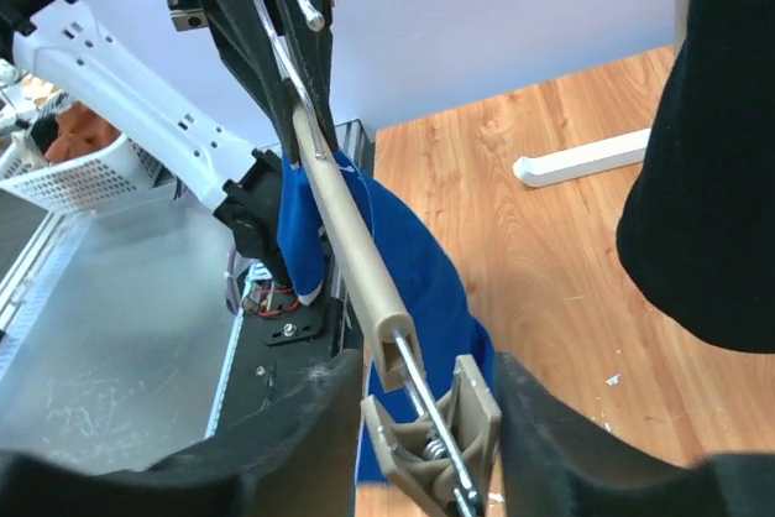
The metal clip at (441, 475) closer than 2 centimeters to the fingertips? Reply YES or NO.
NO
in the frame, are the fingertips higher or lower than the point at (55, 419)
higher
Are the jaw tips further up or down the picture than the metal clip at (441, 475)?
up
